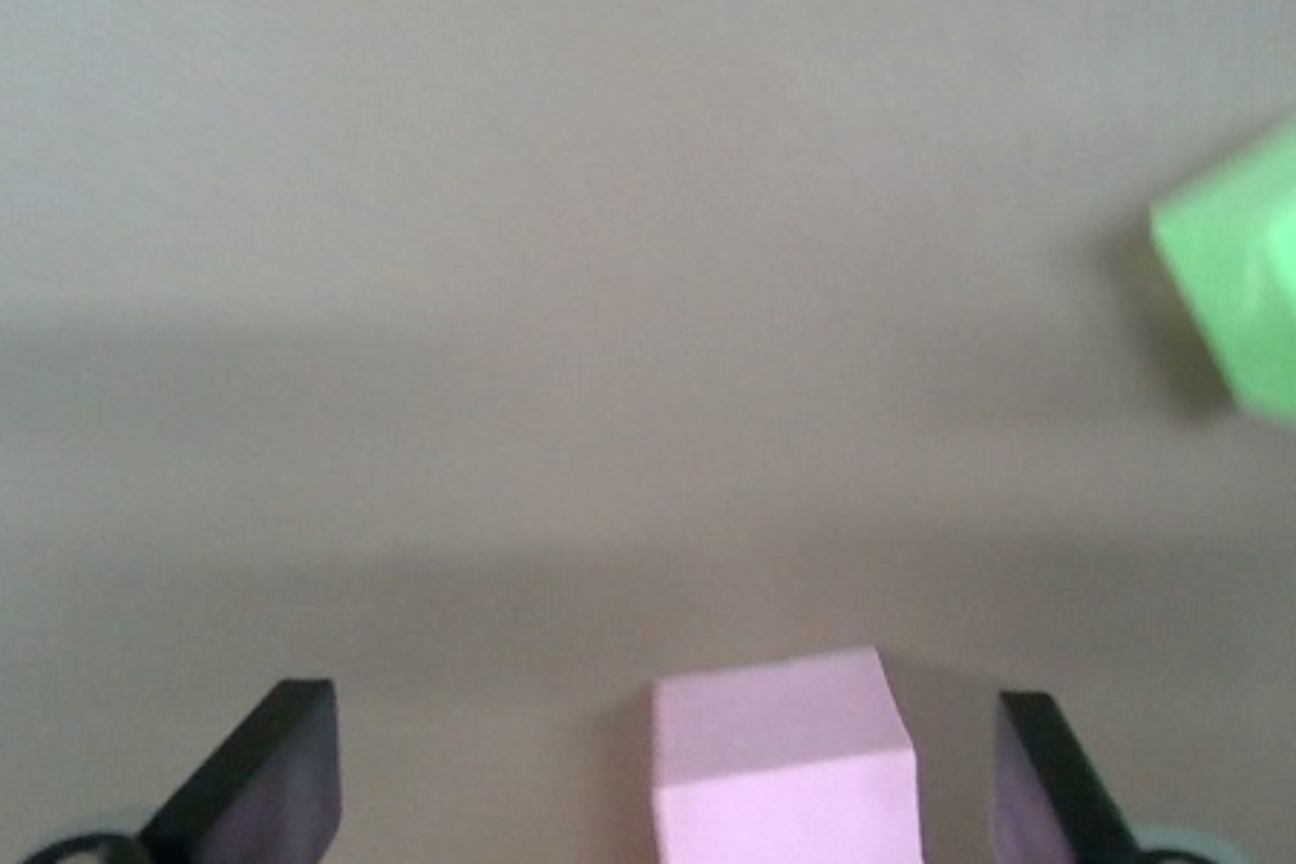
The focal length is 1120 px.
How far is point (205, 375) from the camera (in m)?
0.30
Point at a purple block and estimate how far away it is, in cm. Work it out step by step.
Pixel: (781, 764)
Endpoints: (662, 848), (918, 809)
Span in the image = sqrt((918 - 662)^2 + (848 - 809)^2) = 259 px
Physical span ≈ 6.1 cm
Distance from the camera = focal length * physical span / span in the image = 1120 * 6.1 / 259 = 26.4 cm
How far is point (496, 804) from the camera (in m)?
0.32
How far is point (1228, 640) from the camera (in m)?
0.33
